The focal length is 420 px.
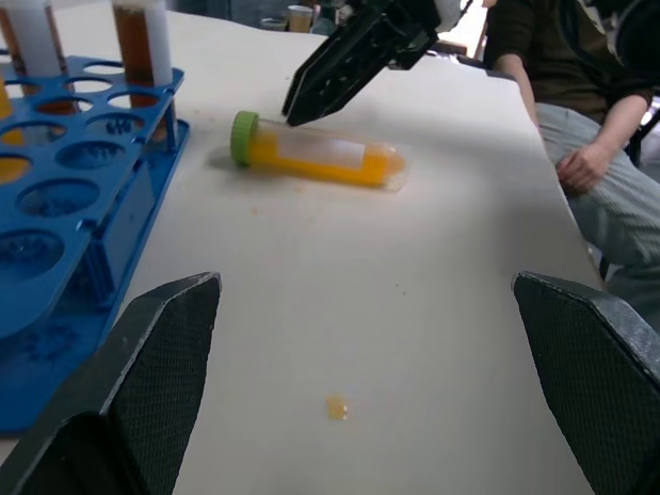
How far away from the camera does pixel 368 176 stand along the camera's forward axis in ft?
0.906

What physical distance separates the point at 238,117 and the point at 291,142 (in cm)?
3.7

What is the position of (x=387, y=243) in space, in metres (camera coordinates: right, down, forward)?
(0.032, -0.002, 0.232)

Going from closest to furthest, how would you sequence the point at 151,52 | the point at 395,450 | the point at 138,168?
the point at 395,450 < the point at 138,168 < the point at 151,52

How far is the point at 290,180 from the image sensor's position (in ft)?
0.900

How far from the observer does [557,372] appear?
0.267 ft

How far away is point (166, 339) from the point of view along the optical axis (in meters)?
0.071

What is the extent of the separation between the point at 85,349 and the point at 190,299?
98 millimetres

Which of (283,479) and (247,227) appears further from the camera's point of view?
(247,227)

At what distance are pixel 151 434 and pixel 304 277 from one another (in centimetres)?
13.9

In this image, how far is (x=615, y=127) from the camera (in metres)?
0.971

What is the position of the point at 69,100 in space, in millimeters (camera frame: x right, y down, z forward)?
(-146, -82, 232)

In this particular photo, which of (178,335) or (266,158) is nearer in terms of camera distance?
(178,335)

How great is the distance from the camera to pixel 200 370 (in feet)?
0.282

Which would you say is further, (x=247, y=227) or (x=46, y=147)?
(x=247, y=227)

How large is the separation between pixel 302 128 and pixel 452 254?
0.125 m

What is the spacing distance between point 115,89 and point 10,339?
18.7cm

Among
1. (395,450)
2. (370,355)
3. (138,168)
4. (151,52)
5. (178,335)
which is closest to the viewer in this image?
(178,335)

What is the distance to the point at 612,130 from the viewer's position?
3.185ft

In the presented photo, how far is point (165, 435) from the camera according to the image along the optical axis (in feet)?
0.226

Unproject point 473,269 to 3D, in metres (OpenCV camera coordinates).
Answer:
(0.076, 0.011, 0.222)

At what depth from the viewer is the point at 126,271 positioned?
0.184 meters
